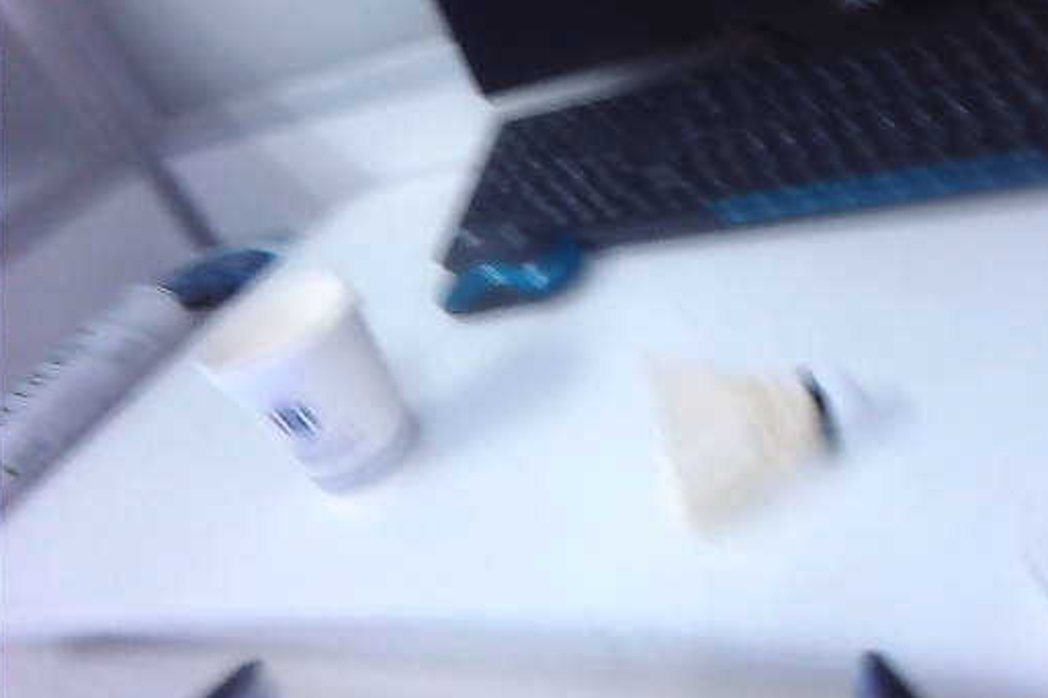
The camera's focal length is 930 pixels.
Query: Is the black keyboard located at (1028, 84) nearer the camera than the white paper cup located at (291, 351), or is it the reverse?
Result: The white paper cup is nearer the lens.
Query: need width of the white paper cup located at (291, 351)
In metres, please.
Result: The white paper cup located at (291, 351): about 0.059 m.
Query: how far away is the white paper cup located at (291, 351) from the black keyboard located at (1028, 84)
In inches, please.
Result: Looks like 15.2 in.
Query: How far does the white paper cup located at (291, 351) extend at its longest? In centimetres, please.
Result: 10.7 cm or so.
